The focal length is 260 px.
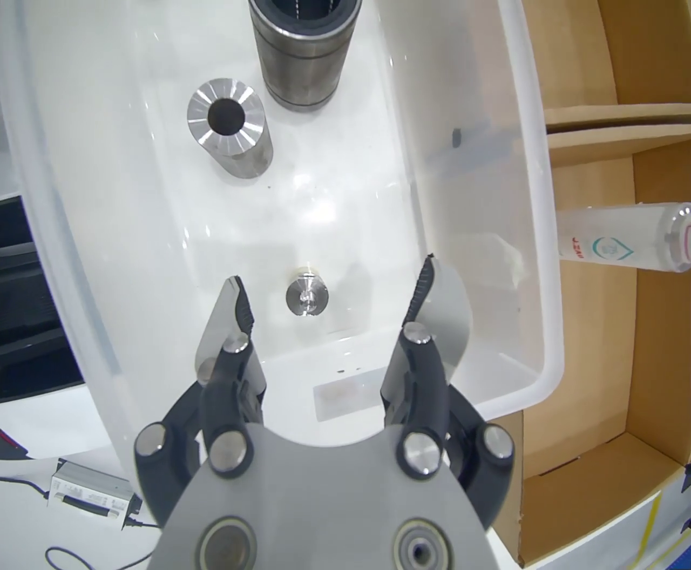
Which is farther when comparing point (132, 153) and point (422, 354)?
point (132, 153)

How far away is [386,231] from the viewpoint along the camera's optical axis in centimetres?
19.5

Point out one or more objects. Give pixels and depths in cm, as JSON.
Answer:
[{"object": "steel sleeve", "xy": [229, 126], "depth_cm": 13.3}]

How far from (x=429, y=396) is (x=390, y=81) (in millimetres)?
201

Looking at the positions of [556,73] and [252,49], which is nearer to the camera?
[252,49]

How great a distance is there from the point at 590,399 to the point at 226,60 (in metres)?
0.44

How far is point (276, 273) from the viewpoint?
0.19 meters

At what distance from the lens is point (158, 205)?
6.77 inches

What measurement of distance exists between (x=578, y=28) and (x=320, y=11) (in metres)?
0.24

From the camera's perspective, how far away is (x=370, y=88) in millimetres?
179

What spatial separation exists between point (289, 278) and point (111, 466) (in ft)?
3.26

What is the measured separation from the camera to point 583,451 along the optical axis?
254mm

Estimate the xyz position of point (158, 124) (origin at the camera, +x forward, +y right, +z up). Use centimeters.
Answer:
(16.6, -11.6, 9.7)

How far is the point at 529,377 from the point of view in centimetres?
12.1

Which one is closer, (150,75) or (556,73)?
(150,75)

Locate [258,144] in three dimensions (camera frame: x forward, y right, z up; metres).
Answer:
(0.134, -0.040, 0.066)

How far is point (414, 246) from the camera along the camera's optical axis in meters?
0.20

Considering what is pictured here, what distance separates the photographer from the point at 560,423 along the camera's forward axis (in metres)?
0.24
